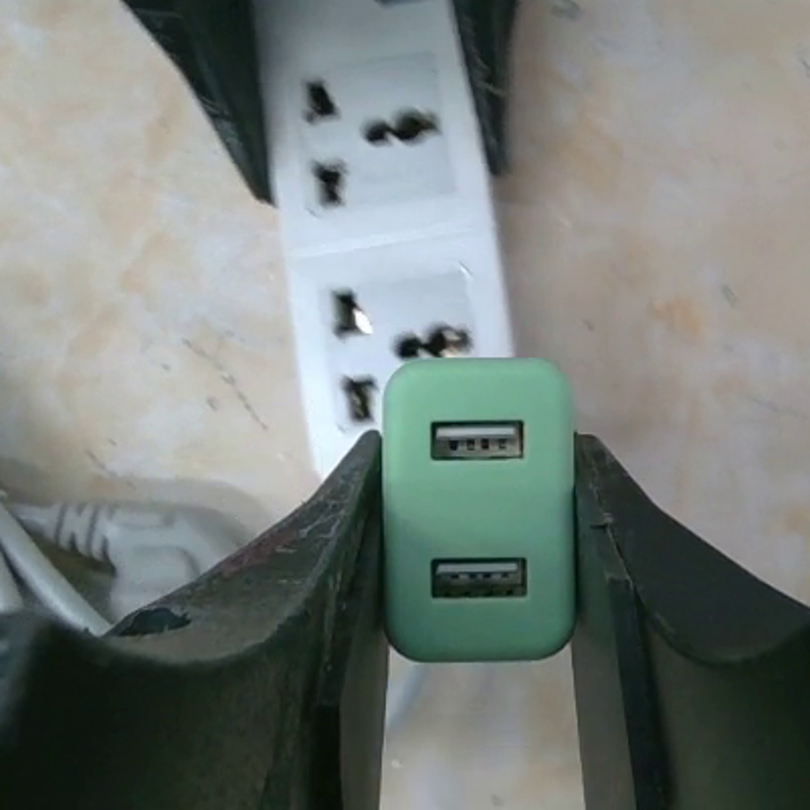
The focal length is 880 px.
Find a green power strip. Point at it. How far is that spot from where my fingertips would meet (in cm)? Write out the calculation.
Where the fingertips would meet: at (492, 452), depth ≈ 14.9 cm
Green power strip: at (475, 411), depth ≈ 11.6 cm
Forward = object depth - fingertip depth = 11.6 - 14.9 = -3.3 cm
Right of the fingertips ≈ -0.1 cm
Down from the fingertips ≈ -1.0 cm
Distance = sqrt(forward^2 + right^2 + down^2) = sqrt((-3.3)^2 + (-0.1)^2 + (-1.0)^2) = 3.4 cm
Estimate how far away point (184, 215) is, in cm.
23.2
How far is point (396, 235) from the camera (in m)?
0.20
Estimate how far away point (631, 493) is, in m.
0.11
